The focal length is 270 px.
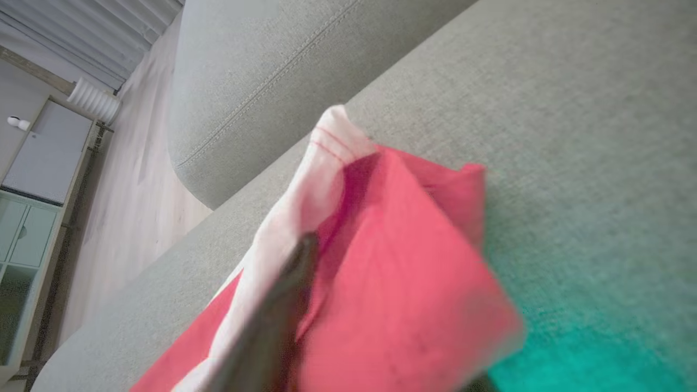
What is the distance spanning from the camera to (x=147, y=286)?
206mm

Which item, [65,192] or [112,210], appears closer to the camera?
[112,210]

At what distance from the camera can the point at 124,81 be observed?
292.7 cm

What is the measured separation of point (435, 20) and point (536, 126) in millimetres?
262

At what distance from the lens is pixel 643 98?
0.07 metres

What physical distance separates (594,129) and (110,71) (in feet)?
13.55

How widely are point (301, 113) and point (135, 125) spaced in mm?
2300

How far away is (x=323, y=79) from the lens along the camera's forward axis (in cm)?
30.2

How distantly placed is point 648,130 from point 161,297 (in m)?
0.25

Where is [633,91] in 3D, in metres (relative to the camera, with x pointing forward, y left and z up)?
(0.071, -0.080, 0.036)

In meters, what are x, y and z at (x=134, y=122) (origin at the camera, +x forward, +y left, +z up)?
(1.989, 1.630, 0.728)

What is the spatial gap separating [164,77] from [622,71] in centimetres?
258.0

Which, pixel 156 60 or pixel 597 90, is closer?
pixel 597 90

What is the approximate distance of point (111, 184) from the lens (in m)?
1.77

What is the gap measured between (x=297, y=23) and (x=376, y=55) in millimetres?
91

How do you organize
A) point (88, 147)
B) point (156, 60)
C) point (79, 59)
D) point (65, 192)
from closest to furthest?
1. point (65, 192)
2. point (88, 147)
3. point (156, 60)
4. point (79, 59)

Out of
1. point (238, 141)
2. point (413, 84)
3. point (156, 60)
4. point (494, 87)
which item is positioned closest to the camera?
point (494, 87)

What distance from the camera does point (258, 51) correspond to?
0.30 m

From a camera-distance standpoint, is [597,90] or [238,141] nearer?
[597,90]

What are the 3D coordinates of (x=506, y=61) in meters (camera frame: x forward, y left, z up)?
(0.099, -0.059, 0.059)

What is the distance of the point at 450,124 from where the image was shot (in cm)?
10.2

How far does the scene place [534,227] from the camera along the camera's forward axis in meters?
0.07

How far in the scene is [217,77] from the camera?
331 millimetres
